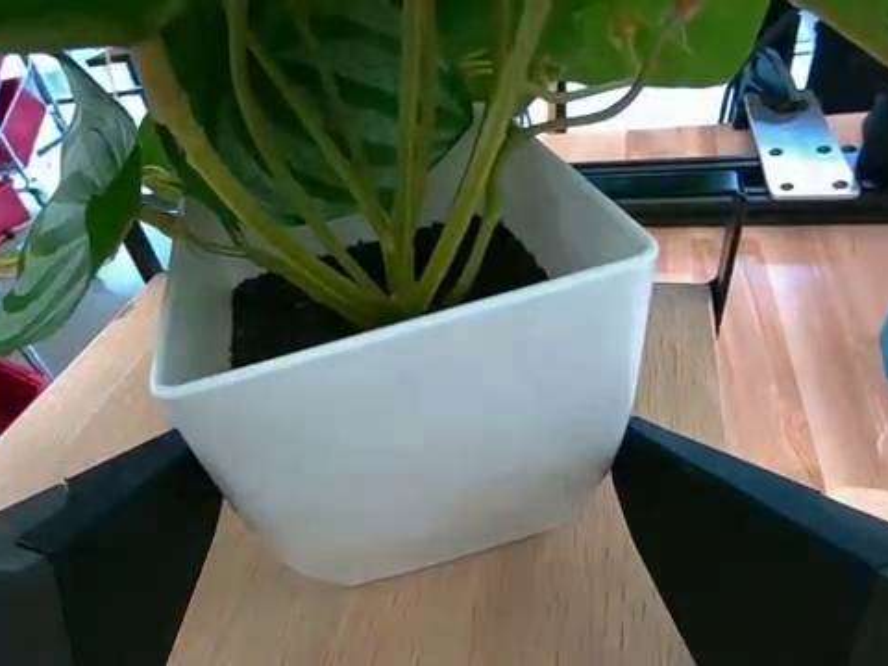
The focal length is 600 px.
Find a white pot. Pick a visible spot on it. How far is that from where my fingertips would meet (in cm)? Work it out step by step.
Where the fingertips would meet: pixel (425, 442), depth ≈ 11.0 cm
White pot: pixel (407, 444), depth ≈ 8.5 cm
Forward = object depth - fingertip depth = 8.5 - 11.0 = -2.5 cm
Right of the fingertips ≈ -0.5 cm
Down from the fingertips ≈ -0.4 cm
Distance = √(forward² + right² + down²) = √((-2.5)² + (-0.5)² + (-0.4)²) = 2.6 cm
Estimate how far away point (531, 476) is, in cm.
9.6
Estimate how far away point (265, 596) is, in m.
0.128
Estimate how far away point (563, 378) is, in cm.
8.2
